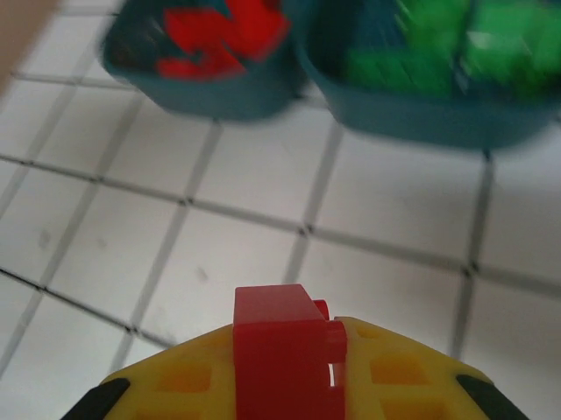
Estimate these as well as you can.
Operator: the spot at (479,238) vs the small red plastic brick at (276,341), which is further away
Robot: the spot at (479,238)
Operator: the red-filled teal bin at (209,94) vs the spot at (166,256), which is further away
Robot: the spot at (166,256)
Operator: the spot at (465,356) vs the spot at (196,333), which is further away
Robot: the spot at (196,333)
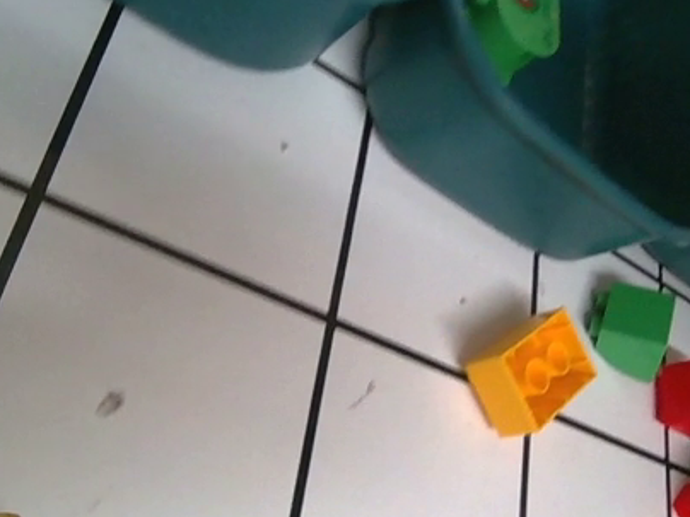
Operator: the spot at (668,318) vs the spot at (424,70), which is further away
Robot: the spot at (668,318)
Operator: the spot at (680,345) vs the yellow brick at (533,369), which is further away
Robot: the spot at (680,345)
Operator: the spot at (152,224) vs the spot at (419,133), which is further away
Robot: the spot at (419,133)
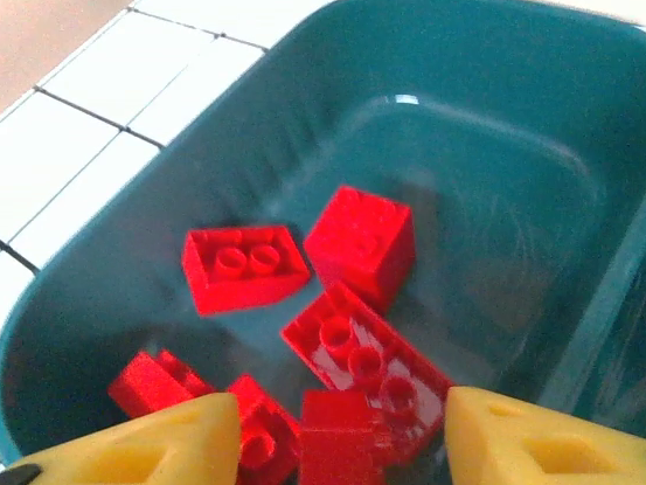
Operator: the spot at (581,306) vs the bin at (471,88), which is further away
Robot: the bin at (471,88)
Operator: the spot at (132,290) vs the spot at (478,395), which is further away
Robot: the spot at (132,290)
Operator: the spot at (98,456) vs the spot at (352,229), which is further away
Robot: the spot at (352,229)
